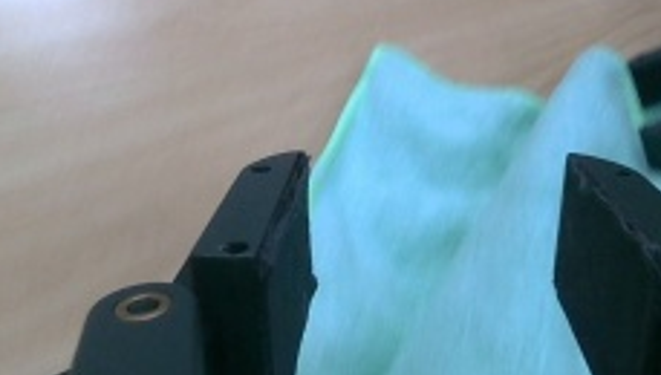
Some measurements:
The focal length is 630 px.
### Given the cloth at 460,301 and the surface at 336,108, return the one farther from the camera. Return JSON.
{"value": "surface at 336,108"}

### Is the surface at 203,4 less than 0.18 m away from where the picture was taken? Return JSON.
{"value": false}

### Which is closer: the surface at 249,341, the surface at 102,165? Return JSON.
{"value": "surface at 249,341"}

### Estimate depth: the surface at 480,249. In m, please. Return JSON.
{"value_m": 0.219}

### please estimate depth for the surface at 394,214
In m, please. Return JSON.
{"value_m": 0.226}

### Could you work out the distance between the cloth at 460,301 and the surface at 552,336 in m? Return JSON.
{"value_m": 0.033}

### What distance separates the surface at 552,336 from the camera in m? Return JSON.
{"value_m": 0.200}

